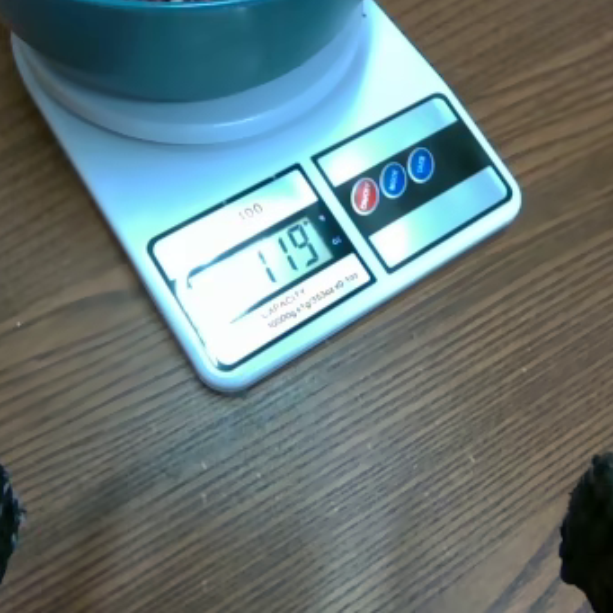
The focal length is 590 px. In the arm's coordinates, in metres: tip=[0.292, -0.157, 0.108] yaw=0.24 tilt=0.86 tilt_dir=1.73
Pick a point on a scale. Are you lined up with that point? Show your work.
Scale: pixel (444, 182)
Going straight down, the gripper lands at: (268, 517)
Error right in the picture ≈ 0.067 m
Error up in the picture ≈ 0.128 m
Picture right, in the arm's axes = (cos(yaw), sin(yaw)) = (cos(0.24), sin(0.24)) = (0.971, 0.238)
Picture up, in the arm's axes = (-sin(yaw), cos(yaw)) = (-0.238, 0.971)
Move = error right × picture right + error up × picture up = 0.067 × (0.971, 0.238) + 0.128 × (-0.238, 0.971) = (0.035, 0.140) m
New position = tip + move = (0.292, -0.157) + (0.035, 0.140) = (0.327, -0.017) m
Length of the move = √(0.035² + 0.140²) = 0.144 m
Lined up (within 0.02 m)? 0.144 ≥ 0.02, so no
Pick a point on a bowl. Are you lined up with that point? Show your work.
Bowl: pixel (177, 40)
Going straight down, the gripper lands at: (268, 517)
Error right in the picture ≈ -0.032 m
Error up in the picture ≈ 0.120 m
Picture right, in the arm's axes = (cos(yaw), sin(yaw)) = (cos(0.24), sin(0.24)) = (0.971, 0.238)
Picture up, in the arm's axes = (-sin(yaw), cos(yaw)) = (-0.238, 0.971)
Move = error right × picture right + error up × picture up = -0.032 × (0.971, 0.238) + 0.120 × (-0.238, 0.971) = (-0.060, 0.109) m
New position = tip + move = (0.292, -0.157) + (-0.060, 0.109) = (0.232, -0.048) m
Length of the move = √((-0.060)² + 0.109²) = 0.124 m
Lined up (within 0.02 m)? 0.124 ≥ 0.02, so no
